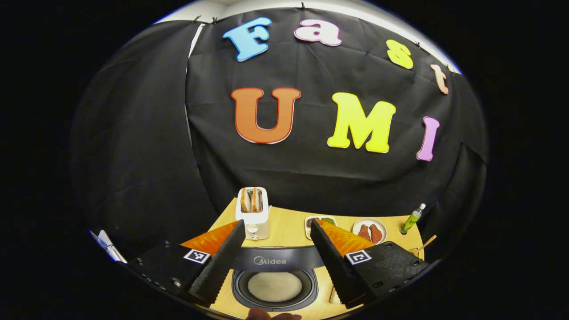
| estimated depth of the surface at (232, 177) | 0.734 meters |
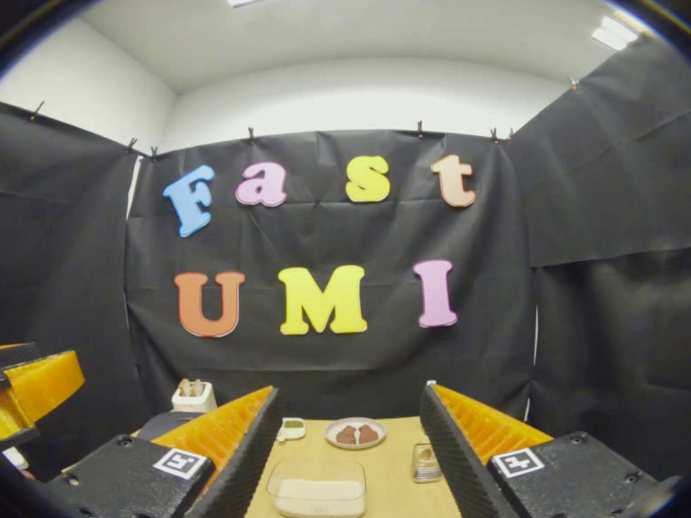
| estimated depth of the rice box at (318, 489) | 0.482 meters |
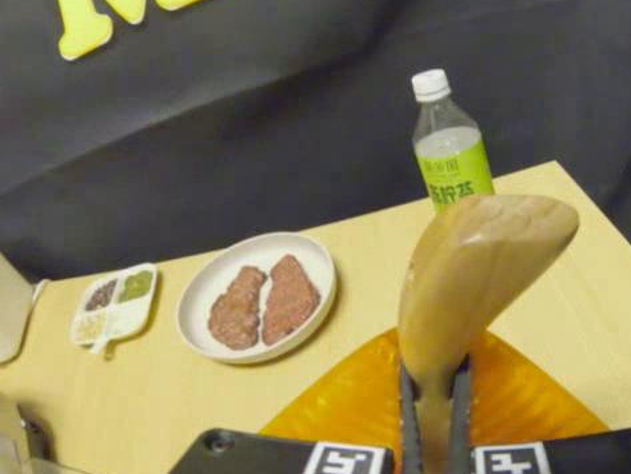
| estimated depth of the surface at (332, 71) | 0.584 meters |
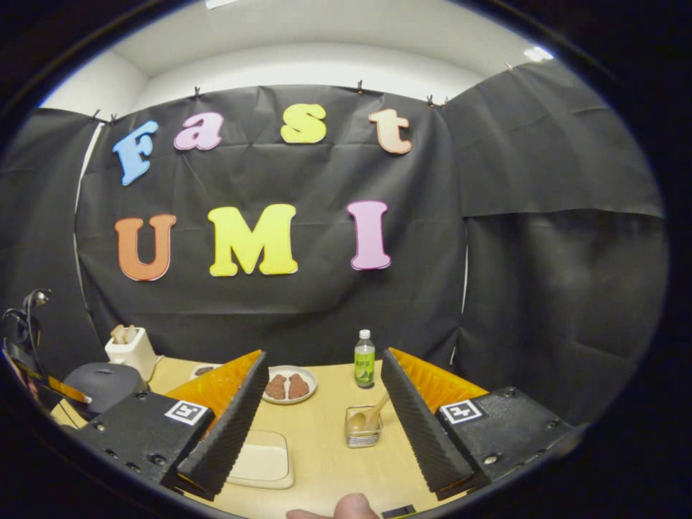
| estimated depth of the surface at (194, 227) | 0.758 meters |
